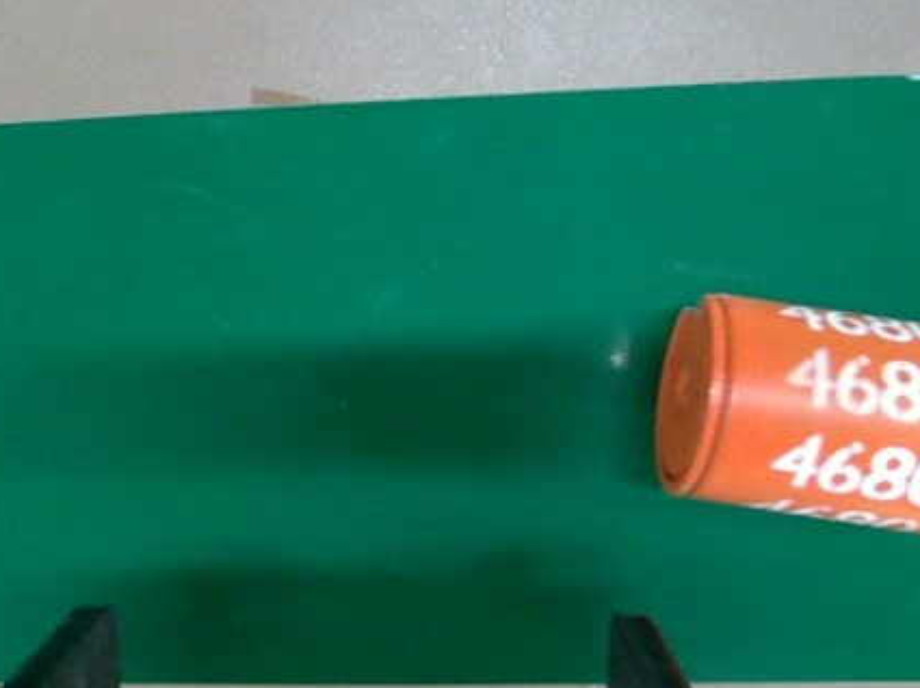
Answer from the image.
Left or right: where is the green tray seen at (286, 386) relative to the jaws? Left
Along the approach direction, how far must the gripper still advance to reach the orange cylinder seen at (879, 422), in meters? 0.006 meters
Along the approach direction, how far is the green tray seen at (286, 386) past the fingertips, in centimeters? 5.2 centimeters
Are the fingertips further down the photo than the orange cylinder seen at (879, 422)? Yes
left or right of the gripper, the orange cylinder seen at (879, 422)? Right
